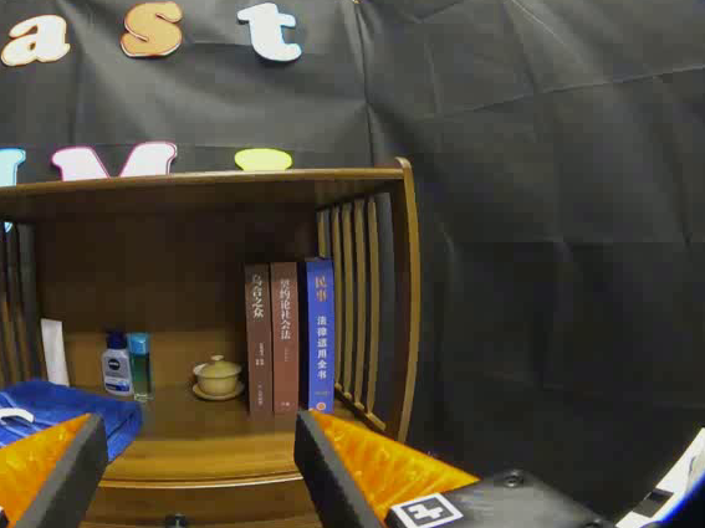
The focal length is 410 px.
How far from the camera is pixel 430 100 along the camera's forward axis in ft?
3.708

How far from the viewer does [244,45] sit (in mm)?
1129

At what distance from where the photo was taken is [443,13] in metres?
1.054

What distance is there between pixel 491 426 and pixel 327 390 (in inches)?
24.43

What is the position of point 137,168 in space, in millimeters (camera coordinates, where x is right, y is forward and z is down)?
(-571, 966, -305)

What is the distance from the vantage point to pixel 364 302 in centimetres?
59.1

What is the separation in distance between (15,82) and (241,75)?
727 millimetres

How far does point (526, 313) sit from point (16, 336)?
3.434 ft

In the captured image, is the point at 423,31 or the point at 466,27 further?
the point at 423,31

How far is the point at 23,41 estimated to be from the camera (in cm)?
79.6

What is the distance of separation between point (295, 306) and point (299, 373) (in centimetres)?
12.4

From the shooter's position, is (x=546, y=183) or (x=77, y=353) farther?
(x=546, y=183)

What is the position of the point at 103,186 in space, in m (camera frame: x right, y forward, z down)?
(-0.241, 0.340, -0.089)

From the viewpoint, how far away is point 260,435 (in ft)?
1.680

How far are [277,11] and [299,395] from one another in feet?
4.610

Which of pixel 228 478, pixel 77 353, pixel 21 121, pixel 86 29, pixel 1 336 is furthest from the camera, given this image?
pixel 86 29

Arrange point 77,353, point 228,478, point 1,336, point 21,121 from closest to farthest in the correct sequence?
point 228,478
point 1,336
point 77,353
point 21,121

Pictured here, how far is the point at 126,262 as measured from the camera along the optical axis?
25.22 inches

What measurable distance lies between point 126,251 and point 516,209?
0.869m

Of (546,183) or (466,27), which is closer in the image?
(546,183)

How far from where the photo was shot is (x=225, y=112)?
108.8cm

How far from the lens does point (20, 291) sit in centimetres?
48.9

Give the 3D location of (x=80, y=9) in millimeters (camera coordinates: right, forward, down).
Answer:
(-811, 882, -1016)
